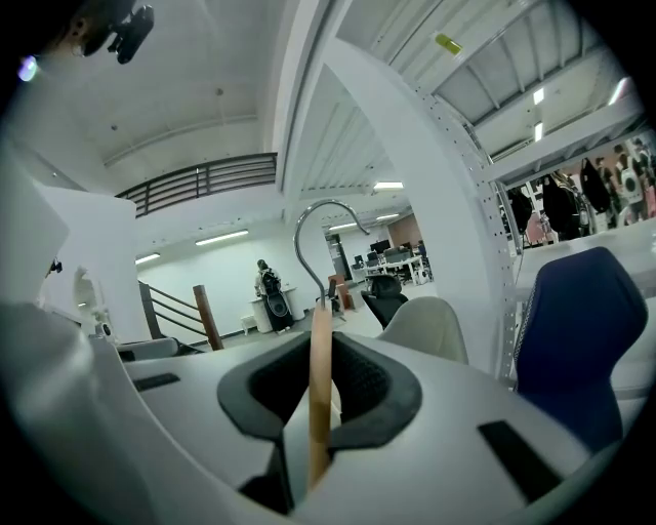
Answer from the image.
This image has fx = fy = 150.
distance from camera to the surface at (208,308)? (Unit: metres)
2.15 metres.
depth of the surface at (251,313)
(Unit: metres)
3.51 metres.
How far off is the surface at (256,301) from whoever took this picture? (Unit: metres)
3.10 metres.
The surface at (327,196) vs the surface at (306,134): how much deeper into the scene is the first? (Unit: metres)
1.82 metres.
From the camera's point of view, is the surface at (196,331) more than 0.99 metres away? Reply YES or NO.
YES.
How far apart are the surface at (256,301) and the surface at (306,134) in real space, point to point? (Unit: metres)
3.09 metres.
Measure how far the surface at (251,313) and the surface at (327,196) are from each other. (Unit: metres)
3.28 metres.
How far do you reckon the surface at (208,308) is from the surface at (259,180)? (Unit: metres)
2.56 metres.
